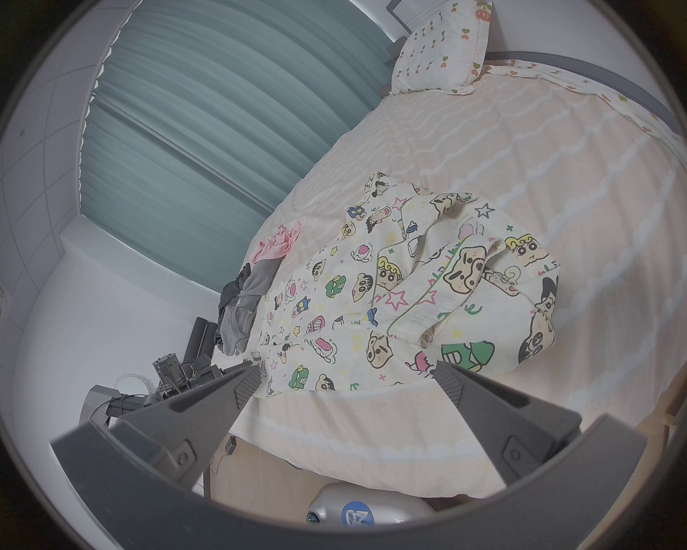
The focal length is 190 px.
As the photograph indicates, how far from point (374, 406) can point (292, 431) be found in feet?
0.61

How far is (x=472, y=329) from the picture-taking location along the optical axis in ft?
0.44

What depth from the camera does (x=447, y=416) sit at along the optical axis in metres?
0.14

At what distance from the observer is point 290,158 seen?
1302 millimetres

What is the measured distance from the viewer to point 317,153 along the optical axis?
4.261 feet

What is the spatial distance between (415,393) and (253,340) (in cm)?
55.1

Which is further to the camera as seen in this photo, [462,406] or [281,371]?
[281,371]

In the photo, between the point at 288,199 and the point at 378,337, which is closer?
the point at 378,337

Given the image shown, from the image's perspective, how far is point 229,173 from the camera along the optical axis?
1.29 m

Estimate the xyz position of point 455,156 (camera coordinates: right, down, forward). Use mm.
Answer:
(204, -214, 268)

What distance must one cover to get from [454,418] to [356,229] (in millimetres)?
350

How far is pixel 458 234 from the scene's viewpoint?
21.6 centimetres

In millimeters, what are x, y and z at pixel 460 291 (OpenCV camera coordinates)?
(116, 16, 164)

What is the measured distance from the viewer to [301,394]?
28.5 centimetres

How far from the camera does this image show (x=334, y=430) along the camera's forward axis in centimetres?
21.0

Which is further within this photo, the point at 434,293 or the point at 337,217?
the point at 337,217

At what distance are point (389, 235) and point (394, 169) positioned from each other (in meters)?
0.20

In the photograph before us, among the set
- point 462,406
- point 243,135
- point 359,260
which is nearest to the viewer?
point 462,406

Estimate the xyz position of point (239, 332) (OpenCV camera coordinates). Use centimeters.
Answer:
(-36.7, 20.4, 59.3)

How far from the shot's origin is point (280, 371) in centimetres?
33.4

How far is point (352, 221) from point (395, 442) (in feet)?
1.24

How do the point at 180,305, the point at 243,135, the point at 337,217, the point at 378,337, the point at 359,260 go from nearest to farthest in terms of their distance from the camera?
the point at 378,337 < the point at 359,260 < the point at 337,217 < the point at 243,135 < the point at 180,305

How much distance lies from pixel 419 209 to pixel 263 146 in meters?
1.51
